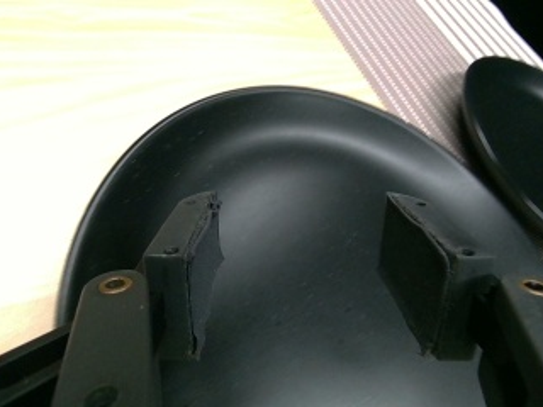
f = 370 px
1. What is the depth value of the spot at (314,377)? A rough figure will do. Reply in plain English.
From where the picture was taken, the spot at (314,377) is about 141 mm away.
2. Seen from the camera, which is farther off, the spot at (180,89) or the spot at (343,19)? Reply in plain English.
Between the spot at (180,89) and the spot at (343,19), the more distant from the lens is the spot at (343,19).
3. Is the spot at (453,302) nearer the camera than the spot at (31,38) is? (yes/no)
yes
